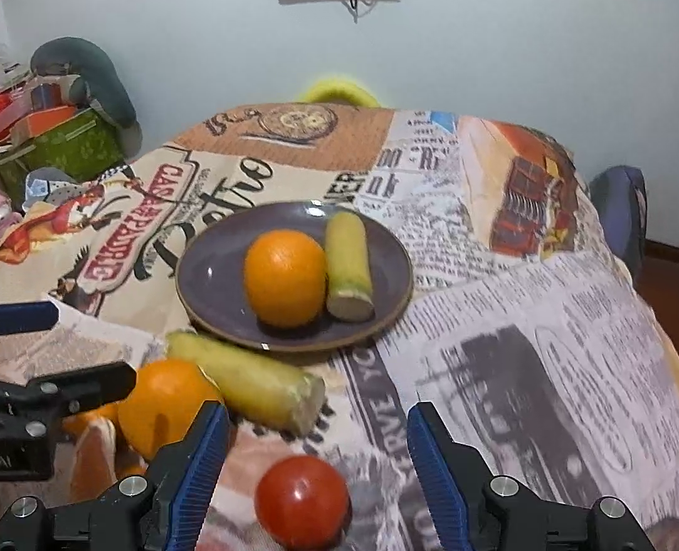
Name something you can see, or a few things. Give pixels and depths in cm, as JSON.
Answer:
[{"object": "tomato", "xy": [303, 499], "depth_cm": 15.7}, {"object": "dark purple plate", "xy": [207, 277], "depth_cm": 31.1}, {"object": "newspaper-print cloth", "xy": [545, 354], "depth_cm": 25.9}]

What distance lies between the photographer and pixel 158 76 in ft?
4.334

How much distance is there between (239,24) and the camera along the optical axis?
1.169 metres

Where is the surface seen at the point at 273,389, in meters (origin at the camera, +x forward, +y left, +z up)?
(0.210, 0.037, -0.064)

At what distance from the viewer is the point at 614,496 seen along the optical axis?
0.170 meters

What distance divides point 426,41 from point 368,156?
889 mm

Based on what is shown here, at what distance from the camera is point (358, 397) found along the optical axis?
0.785 feet

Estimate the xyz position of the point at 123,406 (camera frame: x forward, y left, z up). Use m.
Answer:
(0.181, 0.119, -0.070)

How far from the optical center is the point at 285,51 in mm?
1223

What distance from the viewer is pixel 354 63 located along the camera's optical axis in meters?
1.217

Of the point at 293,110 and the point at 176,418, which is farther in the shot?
the point at 293,110

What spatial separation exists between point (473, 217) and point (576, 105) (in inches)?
45.51

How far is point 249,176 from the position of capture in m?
0.509

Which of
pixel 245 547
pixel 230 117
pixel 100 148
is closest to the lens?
pixel 245 547

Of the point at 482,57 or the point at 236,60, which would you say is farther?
the point at 236,60

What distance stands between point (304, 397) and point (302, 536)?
0.078 metres

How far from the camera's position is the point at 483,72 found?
44.93 inches

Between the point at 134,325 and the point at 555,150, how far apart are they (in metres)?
0.638
